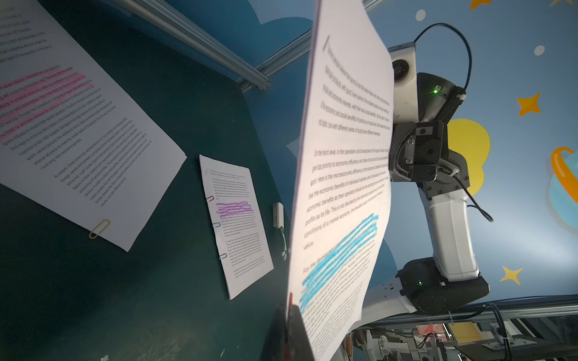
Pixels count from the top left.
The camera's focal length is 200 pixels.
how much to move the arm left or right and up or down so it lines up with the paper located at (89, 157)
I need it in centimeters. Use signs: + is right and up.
[-25.5, 1.3]
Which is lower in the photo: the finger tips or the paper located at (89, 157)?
The finger tips.
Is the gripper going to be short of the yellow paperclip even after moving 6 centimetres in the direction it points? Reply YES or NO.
YES.
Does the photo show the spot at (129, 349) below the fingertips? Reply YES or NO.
YES.
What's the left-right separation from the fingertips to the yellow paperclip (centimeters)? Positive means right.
-23.3
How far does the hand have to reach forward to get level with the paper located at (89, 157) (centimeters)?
19.5
